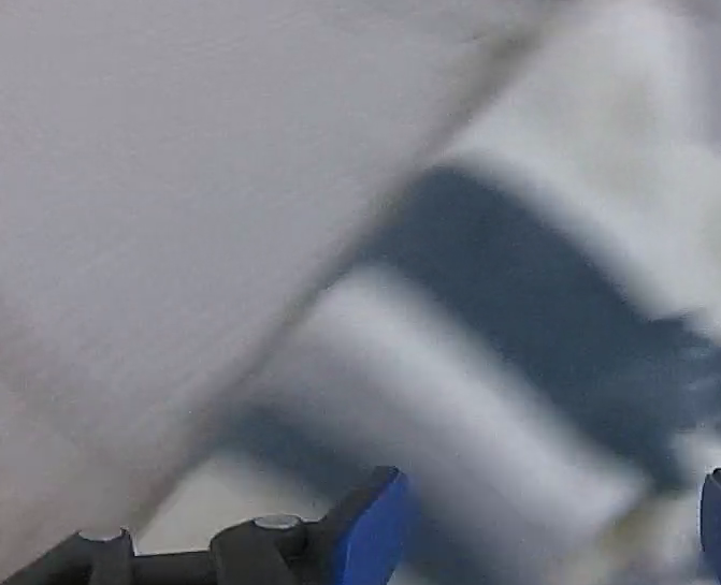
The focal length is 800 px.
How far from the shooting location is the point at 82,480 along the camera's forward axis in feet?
0.73

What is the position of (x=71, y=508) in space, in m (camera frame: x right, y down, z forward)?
(-0.085, 0.059, 0.215)

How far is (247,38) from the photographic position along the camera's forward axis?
0.37 m

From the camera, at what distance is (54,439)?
22.4 centimetres

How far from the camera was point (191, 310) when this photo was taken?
27.4cm

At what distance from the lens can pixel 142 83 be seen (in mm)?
319

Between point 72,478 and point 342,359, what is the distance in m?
0.10

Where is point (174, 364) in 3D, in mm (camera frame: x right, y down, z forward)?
(-61, 23, 260)

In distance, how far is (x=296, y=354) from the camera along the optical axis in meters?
0.26

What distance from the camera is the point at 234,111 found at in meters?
0.34

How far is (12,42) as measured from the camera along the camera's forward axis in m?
0.29

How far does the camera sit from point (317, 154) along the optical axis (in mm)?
349

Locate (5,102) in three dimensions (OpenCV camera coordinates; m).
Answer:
(-0.136, -0.068, 0.276)

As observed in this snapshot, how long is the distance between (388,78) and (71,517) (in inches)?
10.87
